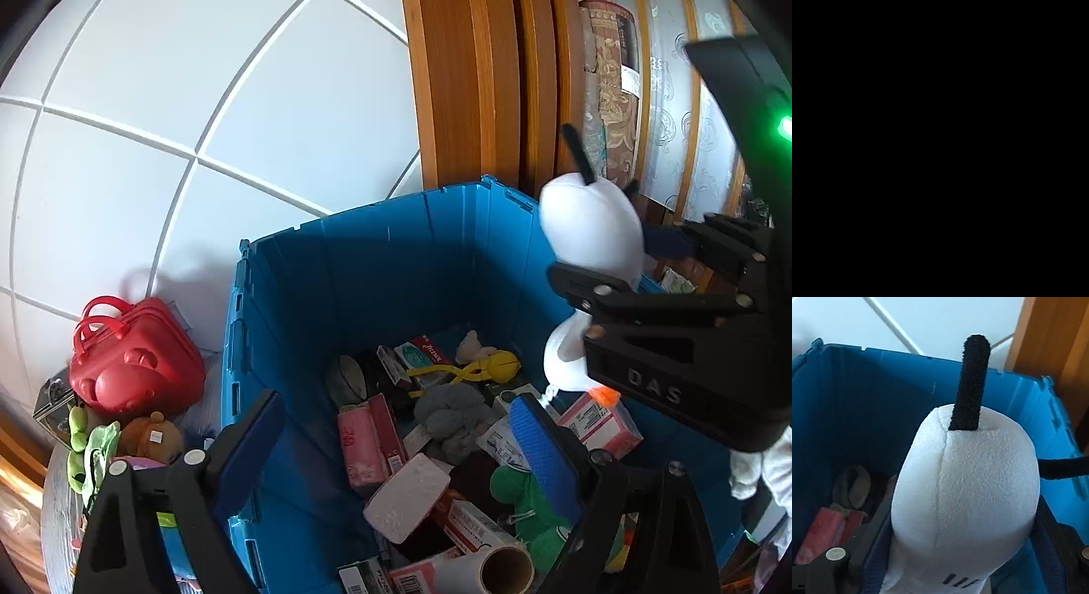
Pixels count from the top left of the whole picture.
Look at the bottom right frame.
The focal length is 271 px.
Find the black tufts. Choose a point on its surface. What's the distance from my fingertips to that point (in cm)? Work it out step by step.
Where the fingertips would meet: pixel (967, 504), depth ~ 12.9 cm
Black tufts: pixel (973, 385), depth ~ 9.1 cm
Ahead = object depth - fingertip depth = 9.1 - 12.9 = -3.8 cm
Right of the fingertips ~ 0.2 cm
Down from the fingertips ~ -5.2 cm
Total distance = sqrt(ahead**2 + right**2 + down**2) = sqrt((-3.8)**2 + 0.2**2 + (-5.2)**2) = 6.4 cm
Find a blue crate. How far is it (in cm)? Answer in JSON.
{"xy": [804, 411], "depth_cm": 35.0}
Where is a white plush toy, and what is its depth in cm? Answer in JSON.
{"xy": [966, 494], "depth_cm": 8.3}
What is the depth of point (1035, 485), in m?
0.094
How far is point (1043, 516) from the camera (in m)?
0.093
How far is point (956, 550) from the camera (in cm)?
8.3
